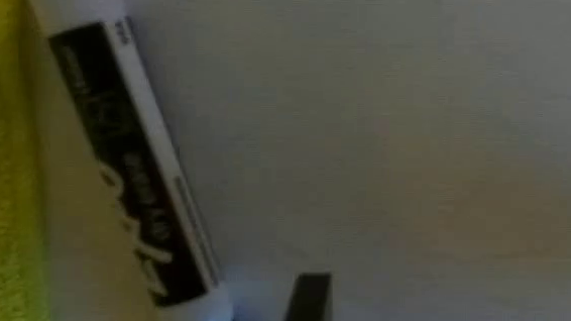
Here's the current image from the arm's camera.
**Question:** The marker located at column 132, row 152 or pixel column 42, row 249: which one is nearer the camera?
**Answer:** The marker located at column 132, row 152.

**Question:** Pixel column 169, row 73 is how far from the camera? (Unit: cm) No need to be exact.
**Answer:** 18 cm.

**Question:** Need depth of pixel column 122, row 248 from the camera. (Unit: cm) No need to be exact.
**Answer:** 19 cm.

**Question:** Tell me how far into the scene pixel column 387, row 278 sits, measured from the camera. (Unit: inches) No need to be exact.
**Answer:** 7 in.

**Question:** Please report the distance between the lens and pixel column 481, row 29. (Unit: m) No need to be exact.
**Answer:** 0.16 m.

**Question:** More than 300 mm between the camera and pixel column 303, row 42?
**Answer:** Nope.

